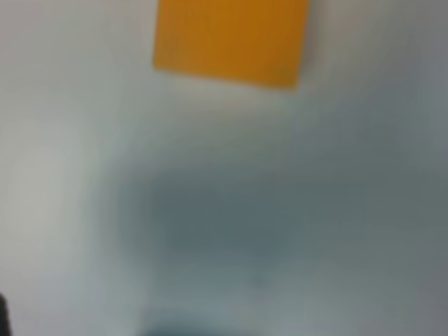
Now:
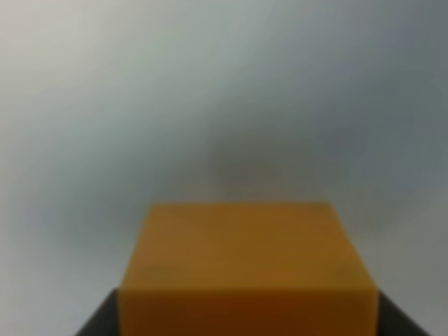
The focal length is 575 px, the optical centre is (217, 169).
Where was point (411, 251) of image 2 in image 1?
[312, 102]
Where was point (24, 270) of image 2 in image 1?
[31, 206]
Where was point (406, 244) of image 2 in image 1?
[306, 98]
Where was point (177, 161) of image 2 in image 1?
[116, 86]
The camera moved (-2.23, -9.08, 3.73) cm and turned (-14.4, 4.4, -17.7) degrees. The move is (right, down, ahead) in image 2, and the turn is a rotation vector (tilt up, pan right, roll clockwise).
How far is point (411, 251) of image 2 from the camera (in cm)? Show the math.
Match in image 1: (312, 102)
Lens distortion: small
With the camera's turn undone = (312, 102) rotated by (14.4, -4.4, 17.7) degrees = (311, -20)
Shift in y = -20 - 251 = -271 px
Pixels from centre = -20 - 169 = -189 px
Depth = (focal length * move down - pixels from centre * move ahead) / shift = (575 * (-9.08) - (-189) * 3.73) / (-271) = (-5221 - (-704.97)) / (-271) = -4516.03 / (-271) = 16.7 cm
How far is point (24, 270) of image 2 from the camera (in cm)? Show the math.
Match in image 1: (31, 206)
Lens distortion: small
With the camera's turn undone = (31, 206) rotated by (14.4, -4.4, 17.7) degrees = (-4, -8)
Shift in y = -8 - 270 = -278 px
Pixels from centre = -8 - 169 = -177 px
Depth = (focal length * move down - pixels from centre * move ahead) / shift = (575 * (-9.08) - (-177) * 3.73) / (-278) = (-5221 - (-660.21)) / (-278) = -4560.79 / (-278) = 16.4 cm
